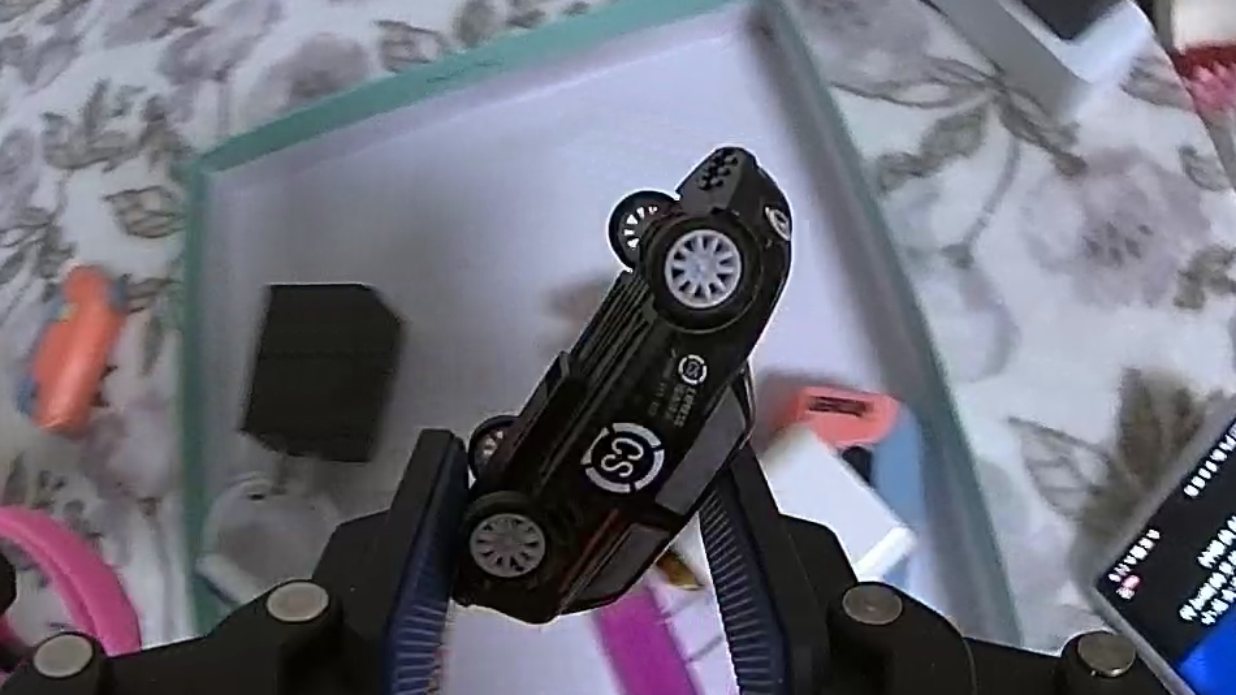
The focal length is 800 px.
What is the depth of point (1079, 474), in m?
0.200
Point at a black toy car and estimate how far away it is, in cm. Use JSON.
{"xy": [584, 484], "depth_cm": 10.1}
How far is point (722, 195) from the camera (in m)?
0.098
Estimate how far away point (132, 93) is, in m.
0.364
